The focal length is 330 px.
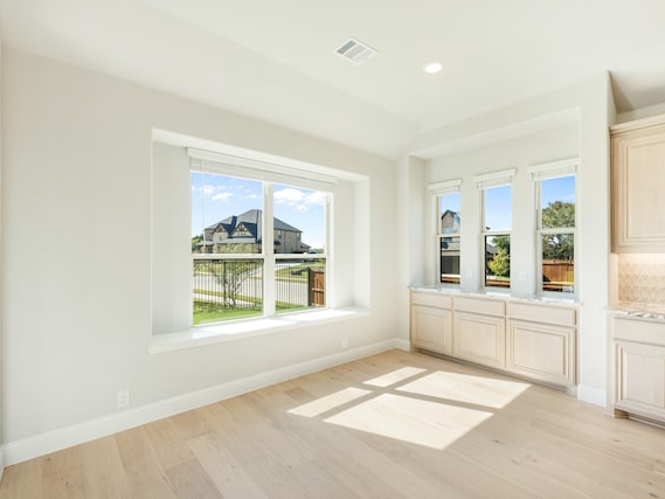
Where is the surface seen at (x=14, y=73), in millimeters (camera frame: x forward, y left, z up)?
(2302, 2158, 1201)

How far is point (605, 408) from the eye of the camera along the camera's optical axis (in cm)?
285

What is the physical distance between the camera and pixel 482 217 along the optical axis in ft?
14.5

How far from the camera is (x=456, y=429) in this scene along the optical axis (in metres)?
2.62

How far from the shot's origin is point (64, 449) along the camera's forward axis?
2409mm

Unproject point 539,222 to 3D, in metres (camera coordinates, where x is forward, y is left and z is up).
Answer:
(3.89, -2.48, 0.32)

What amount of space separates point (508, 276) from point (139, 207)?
13.6 feet

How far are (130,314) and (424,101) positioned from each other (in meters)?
3.57

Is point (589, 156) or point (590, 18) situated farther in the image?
point (589, 156)

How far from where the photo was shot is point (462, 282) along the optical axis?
14.9ft

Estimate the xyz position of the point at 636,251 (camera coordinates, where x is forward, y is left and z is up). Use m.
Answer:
(2.87, -2.71, -0.02)

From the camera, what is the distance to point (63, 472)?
2171mm

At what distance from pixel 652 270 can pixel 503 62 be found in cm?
243

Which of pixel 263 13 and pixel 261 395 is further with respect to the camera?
pixel 261 395

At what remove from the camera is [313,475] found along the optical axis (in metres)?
2.13

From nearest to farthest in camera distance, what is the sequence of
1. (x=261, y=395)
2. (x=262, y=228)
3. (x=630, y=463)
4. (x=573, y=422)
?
(x=630, y=463)
(x=573, y=422)
(x=261, y=395)
(x=262, y=228)

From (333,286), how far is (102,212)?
2.88 m

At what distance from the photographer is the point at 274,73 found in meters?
3.00

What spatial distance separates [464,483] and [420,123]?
3828 mm

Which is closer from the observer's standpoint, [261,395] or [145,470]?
[145,470]

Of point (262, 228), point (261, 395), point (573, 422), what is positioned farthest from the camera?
point (262, 228)

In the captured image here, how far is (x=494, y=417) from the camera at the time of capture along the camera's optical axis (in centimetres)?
280

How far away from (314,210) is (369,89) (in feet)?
5.74
